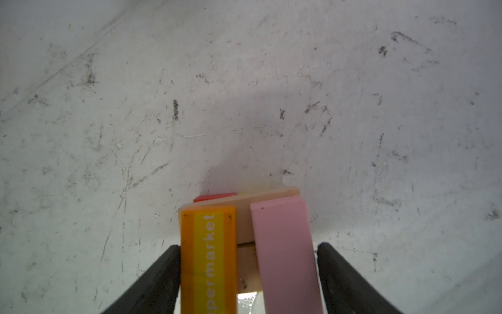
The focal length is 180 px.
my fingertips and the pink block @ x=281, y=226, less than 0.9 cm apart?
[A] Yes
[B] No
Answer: [B]
